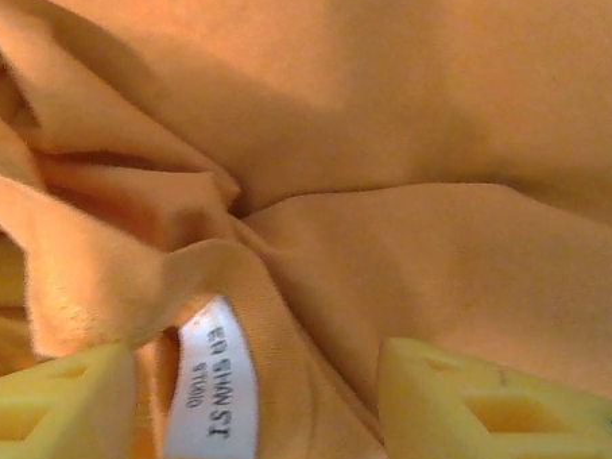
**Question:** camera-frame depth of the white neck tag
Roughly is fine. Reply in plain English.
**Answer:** 114 mm or so.

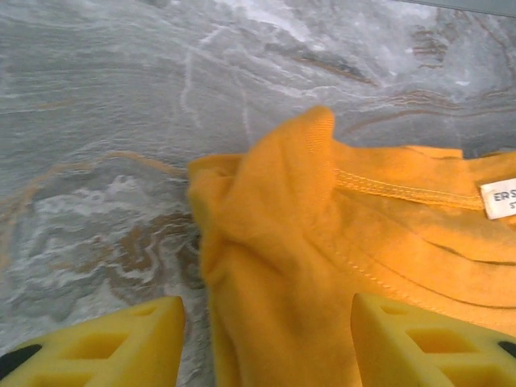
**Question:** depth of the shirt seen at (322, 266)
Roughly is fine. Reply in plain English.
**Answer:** 103 mm or so.

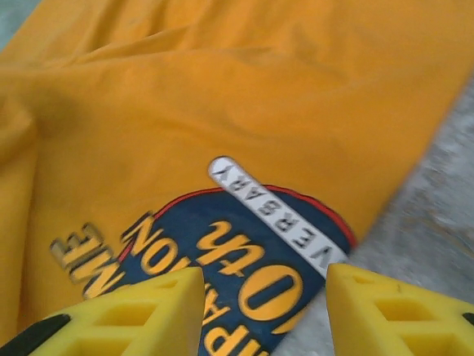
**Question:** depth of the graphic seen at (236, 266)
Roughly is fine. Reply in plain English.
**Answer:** 189 mm or so.

